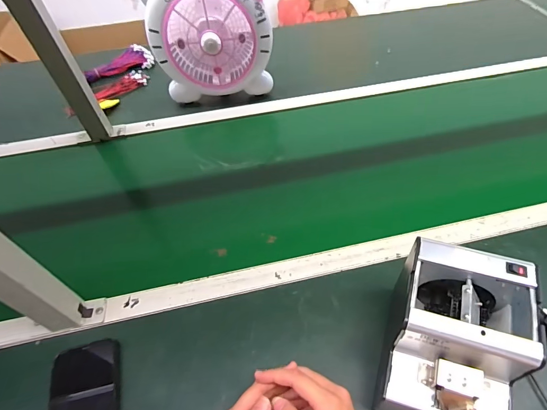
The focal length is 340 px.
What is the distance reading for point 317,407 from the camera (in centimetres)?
31.6

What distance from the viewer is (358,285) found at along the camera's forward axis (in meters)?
0.502

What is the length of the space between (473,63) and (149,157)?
0.908 meters

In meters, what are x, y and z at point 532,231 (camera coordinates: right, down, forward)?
(0.426, 0.044, 0.525)

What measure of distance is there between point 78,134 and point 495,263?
827 mm

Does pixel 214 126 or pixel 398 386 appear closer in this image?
pixel 398 386

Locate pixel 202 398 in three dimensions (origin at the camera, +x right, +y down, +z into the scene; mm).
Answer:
(-90, 249, 425)

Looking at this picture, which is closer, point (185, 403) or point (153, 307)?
point (185, 403)

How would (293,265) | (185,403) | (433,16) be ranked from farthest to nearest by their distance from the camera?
(433,16) > (293,265) > (185,403)

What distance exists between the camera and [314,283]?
0.510 metres

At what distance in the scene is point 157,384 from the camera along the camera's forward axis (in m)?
0.434

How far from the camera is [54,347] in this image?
1.589ft

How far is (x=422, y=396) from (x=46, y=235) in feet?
2.537

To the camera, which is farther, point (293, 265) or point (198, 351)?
point (293, 265)

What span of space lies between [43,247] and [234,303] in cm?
50.6

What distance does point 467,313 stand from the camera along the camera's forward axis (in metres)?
0.326

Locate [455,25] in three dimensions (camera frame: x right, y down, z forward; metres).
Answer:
(0.488, -0.474, 0.920)

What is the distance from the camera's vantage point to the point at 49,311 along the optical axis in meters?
0.485

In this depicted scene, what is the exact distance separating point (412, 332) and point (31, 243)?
2.456 feet

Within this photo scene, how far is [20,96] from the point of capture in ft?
4.570

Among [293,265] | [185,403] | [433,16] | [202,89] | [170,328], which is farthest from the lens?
[433,16]

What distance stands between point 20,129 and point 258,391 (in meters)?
1.471

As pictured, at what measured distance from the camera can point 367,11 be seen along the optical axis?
91.41 inches
